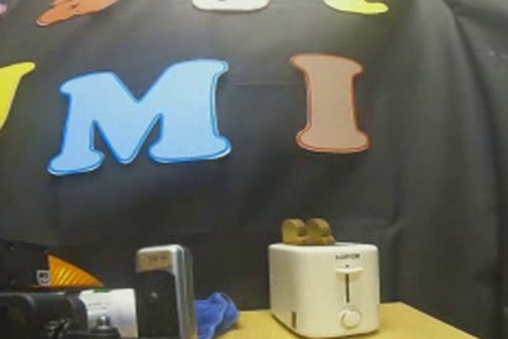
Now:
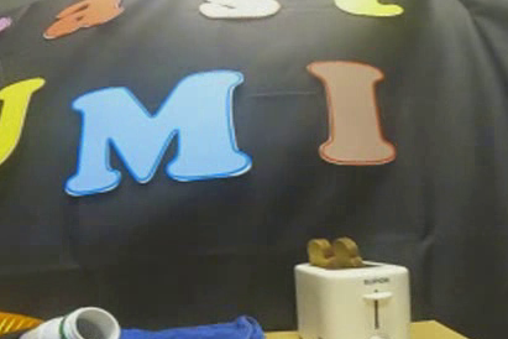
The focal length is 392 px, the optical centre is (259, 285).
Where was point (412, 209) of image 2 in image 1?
[383, 196]
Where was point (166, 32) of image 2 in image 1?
[157, 22]
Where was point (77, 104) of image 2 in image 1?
[64, 88]
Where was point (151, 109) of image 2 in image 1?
[137, 94]
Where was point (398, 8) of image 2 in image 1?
[384, 6]
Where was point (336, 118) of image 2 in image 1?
[315, 107]
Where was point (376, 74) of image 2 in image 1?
[356, 68]
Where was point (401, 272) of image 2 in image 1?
[371, 250]
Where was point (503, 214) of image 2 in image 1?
[471, 203]
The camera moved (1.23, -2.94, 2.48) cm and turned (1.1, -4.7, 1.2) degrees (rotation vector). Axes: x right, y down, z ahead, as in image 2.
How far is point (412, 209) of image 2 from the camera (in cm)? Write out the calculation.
In image 1: (383, 196)
Lens distortion: too large to triangulate
Depth by eye: about 72.3 cm
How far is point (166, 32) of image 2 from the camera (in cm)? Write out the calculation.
In image 1: (157, 22)
Lens distortion: too large to triangulate
Depth by eye: about 66.9 cm
